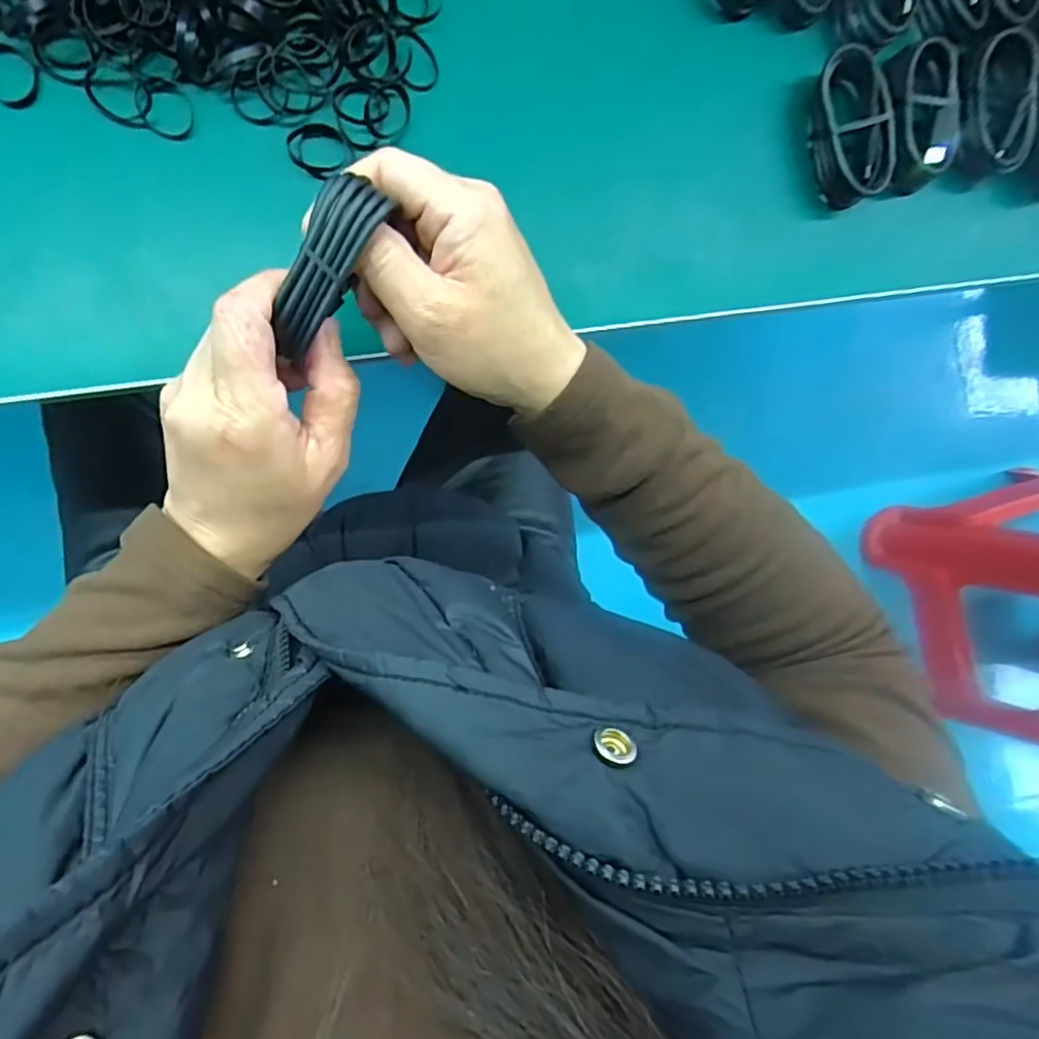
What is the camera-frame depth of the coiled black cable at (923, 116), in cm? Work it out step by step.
Edges: (921, 39), (927, 184)
True size across the view ~ 8.0 cm
Size in pixels = sqrt((927 - 921)**2 + (184 - 39)**2) = 145 px
Focal length ~ 660 px
Depth = focal length * true size / size in pixels = 660 * 8.0 / 145 = 36.4 cm
